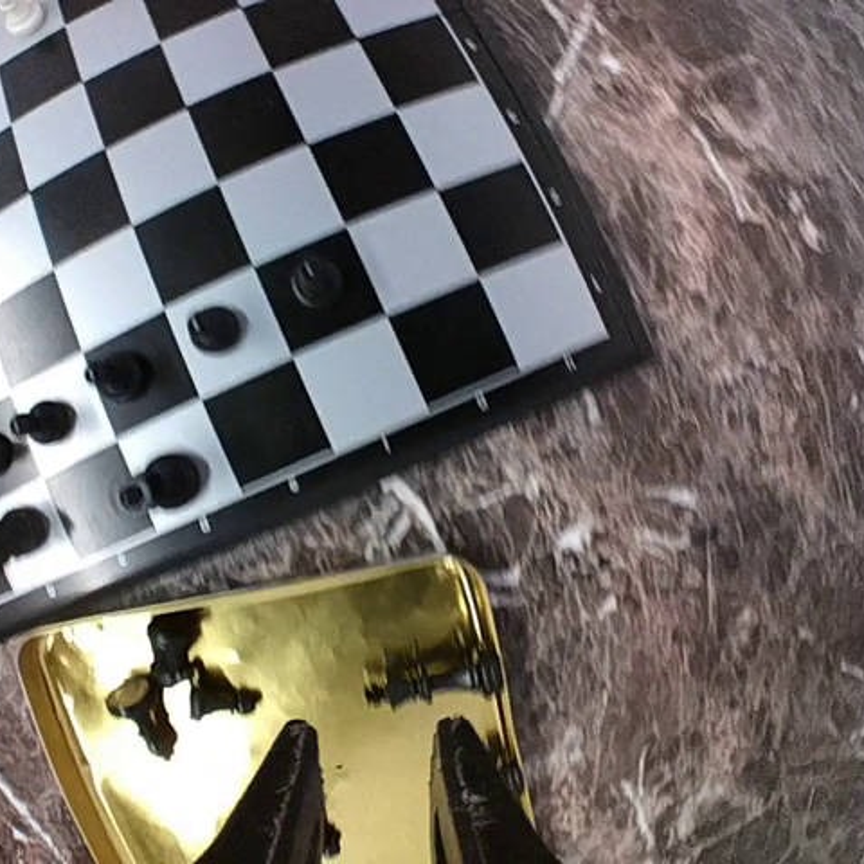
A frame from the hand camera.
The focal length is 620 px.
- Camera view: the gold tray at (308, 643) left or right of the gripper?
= left
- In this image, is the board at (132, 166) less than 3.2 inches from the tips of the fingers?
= No
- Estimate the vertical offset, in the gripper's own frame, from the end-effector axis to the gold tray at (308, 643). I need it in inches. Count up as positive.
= -2.7
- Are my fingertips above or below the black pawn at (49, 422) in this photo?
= Below
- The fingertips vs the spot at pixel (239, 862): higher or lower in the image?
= Higher
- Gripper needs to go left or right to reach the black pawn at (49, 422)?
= left
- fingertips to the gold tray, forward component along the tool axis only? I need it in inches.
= 3.7
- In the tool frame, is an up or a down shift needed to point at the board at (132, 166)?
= up
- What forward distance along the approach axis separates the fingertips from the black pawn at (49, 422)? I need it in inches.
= 4.0
